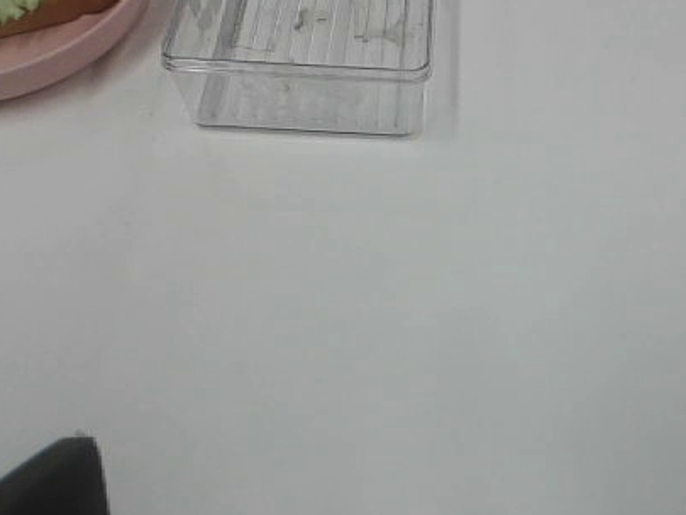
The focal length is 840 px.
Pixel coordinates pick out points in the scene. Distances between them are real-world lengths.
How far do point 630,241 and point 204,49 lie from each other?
25.3 centimetres

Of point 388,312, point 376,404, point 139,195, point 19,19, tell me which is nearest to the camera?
point 376,404

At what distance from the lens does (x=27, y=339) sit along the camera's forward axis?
0.385 meters

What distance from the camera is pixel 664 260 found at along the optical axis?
1.291ft

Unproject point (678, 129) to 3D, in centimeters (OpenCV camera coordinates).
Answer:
(17.9, -6.8, 44.2)

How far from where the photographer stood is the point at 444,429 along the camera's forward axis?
34.9cm

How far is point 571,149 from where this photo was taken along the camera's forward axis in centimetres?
43.7

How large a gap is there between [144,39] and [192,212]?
0.133 meters

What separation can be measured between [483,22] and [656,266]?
0.623 ft

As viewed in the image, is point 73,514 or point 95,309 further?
point 95,309

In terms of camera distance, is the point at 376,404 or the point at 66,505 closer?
the point at 66,505

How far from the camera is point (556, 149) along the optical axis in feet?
1.436

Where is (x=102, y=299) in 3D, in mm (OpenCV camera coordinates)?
(-108, 19, 395)

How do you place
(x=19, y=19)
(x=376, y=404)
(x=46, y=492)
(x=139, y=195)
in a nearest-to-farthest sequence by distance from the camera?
(x=46, y=492) → (x=376, y=404) → (x=139, y=195) → (x=19, y=19)

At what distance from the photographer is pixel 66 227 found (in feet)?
1.379

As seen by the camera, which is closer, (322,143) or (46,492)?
(46,492)

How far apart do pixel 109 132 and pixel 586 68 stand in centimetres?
26.3

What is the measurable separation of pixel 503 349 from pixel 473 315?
22 mm

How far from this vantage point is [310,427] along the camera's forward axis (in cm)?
35.3

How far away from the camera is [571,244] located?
0.401 m

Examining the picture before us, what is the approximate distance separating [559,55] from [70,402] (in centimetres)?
31.7

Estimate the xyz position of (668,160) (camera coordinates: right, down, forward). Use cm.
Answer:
(16.9, -5.1, 43.0)

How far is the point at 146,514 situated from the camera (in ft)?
1.102
